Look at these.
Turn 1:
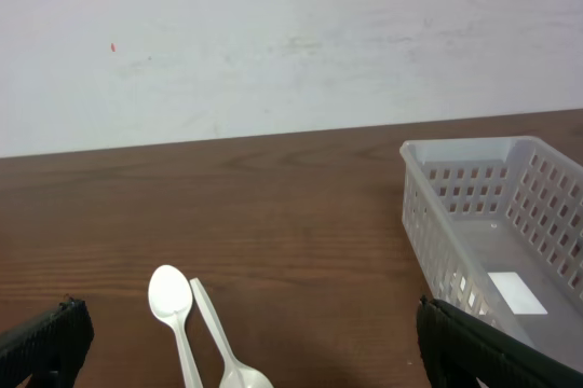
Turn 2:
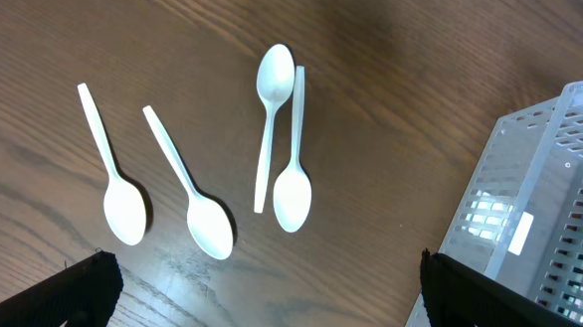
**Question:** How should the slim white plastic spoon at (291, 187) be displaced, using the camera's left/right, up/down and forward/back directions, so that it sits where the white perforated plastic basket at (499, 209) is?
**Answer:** 178 mm right; 16 mm down; 41 mm back

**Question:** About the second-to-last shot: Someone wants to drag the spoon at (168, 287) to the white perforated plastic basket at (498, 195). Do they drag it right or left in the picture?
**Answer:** Right

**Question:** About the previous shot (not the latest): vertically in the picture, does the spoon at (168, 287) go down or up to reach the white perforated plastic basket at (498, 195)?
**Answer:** Up

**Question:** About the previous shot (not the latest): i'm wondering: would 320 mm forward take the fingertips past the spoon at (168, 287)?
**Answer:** Yes

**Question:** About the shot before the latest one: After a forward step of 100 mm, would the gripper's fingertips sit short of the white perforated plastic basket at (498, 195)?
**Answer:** Yes

